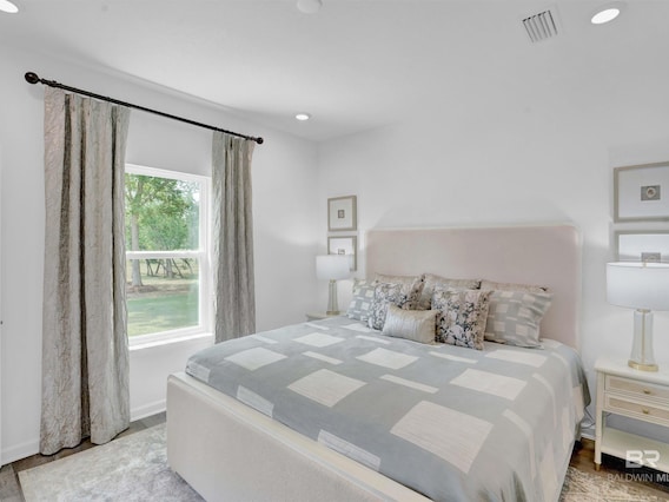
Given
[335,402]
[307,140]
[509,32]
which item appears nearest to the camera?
[335,402]

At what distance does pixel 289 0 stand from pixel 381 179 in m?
2.14

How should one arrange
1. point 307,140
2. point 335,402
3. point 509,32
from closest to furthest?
point 335,402
point 509,32
point 307,140

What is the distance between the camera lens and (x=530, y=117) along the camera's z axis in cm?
283

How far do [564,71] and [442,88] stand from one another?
0.81 metres

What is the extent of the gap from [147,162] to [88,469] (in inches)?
85.4

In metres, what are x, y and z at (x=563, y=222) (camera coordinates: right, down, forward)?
(1.69, -0.21, 2.67)

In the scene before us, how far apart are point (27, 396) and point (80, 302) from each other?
2.19 feet

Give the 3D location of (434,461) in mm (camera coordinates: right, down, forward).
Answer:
(319, 676, 1150)

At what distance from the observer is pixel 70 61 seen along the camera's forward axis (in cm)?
239

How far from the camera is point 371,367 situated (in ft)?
6.34

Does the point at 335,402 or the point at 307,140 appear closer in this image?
the point at 335,402

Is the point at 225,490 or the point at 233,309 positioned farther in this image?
the point at 233,309

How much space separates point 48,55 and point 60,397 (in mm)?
2263

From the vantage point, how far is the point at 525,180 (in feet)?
9.43

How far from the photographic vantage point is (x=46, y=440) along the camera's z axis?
226cm

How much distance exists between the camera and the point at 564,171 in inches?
106

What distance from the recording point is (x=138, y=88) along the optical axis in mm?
2756

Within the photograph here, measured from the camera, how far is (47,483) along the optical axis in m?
2.00

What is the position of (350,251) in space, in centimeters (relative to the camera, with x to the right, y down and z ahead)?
(18, 1, 398)

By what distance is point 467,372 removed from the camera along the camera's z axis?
1.86 m

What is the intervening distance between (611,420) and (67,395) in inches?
146

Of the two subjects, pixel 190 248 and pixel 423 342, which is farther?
pixel 190 248
